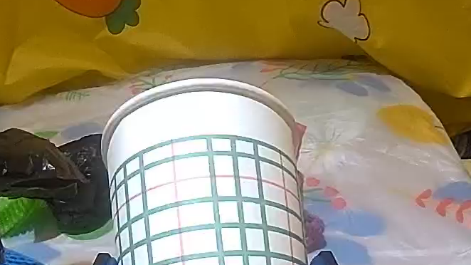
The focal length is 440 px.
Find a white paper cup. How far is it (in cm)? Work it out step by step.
Pixel: (206, 205)
Edge pixels: (118, 242), (303, 225)
Span in pixels = √((303 - 118)² + (242 - 225)²) = 186 px
Physical span ≈ 4.9 cm
Depth = focal length × physical span / span in pixels = 440 × 4.9 / 186 = 11.6 cm
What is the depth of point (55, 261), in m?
0.306
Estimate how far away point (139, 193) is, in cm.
11.3
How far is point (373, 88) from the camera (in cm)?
44.7
